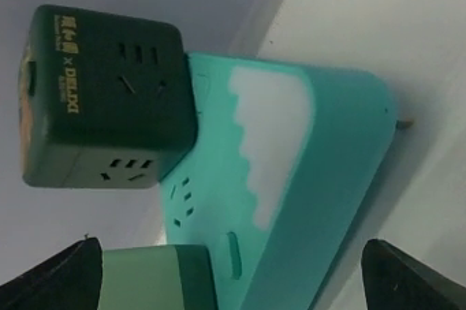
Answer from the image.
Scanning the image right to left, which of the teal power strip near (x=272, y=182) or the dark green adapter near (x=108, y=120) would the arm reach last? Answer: the dark green adapter
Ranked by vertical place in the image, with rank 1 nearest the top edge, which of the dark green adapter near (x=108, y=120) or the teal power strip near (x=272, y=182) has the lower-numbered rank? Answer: the dark green adapter
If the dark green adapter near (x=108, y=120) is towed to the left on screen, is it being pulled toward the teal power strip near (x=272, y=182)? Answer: no
